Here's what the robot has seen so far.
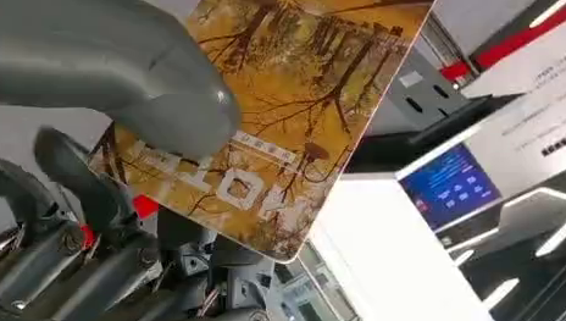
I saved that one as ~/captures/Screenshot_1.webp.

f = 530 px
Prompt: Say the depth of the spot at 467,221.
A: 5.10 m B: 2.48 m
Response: A

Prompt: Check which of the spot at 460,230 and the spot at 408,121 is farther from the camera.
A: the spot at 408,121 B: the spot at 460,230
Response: B

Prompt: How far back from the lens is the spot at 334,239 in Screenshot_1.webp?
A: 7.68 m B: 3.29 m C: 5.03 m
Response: B

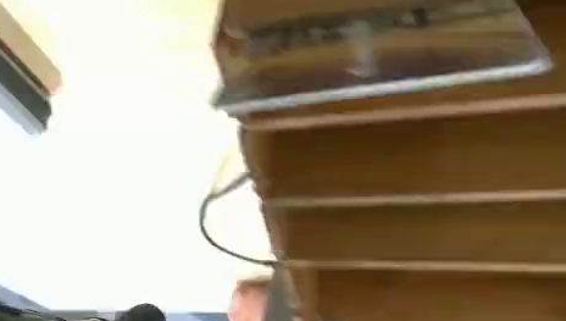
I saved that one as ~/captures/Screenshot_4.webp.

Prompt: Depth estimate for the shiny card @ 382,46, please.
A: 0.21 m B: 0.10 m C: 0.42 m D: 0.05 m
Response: B

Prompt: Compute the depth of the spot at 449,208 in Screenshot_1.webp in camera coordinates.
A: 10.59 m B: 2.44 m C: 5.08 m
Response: C

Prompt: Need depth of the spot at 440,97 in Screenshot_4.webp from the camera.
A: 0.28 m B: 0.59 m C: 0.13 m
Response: C

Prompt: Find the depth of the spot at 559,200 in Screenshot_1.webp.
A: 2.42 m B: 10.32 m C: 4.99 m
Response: C

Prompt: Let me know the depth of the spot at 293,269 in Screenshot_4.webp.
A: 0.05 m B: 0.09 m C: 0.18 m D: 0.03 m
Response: C

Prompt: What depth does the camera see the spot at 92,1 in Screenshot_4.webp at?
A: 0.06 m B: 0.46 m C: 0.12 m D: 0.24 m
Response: D

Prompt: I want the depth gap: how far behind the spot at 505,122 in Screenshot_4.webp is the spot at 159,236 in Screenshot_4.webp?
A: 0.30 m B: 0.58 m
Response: A

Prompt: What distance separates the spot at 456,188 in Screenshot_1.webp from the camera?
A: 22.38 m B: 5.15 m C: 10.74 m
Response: B

